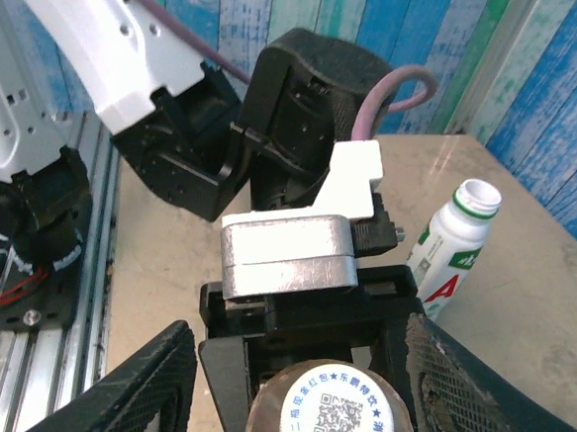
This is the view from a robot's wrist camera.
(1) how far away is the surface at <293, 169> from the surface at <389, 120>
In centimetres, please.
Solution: The direct distance between the surface at <389, 120> and the surface at <293, 169> works out to 69.2cm.
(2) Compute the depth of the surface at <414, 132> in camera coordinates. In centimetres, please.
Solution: From the viewpoint of this photo, the surface at <414, 132> is 88.4cm away.
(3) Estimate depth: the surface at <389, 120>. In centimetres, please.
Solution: The scene depth at the surface at <389, 120> is 83.8cm.
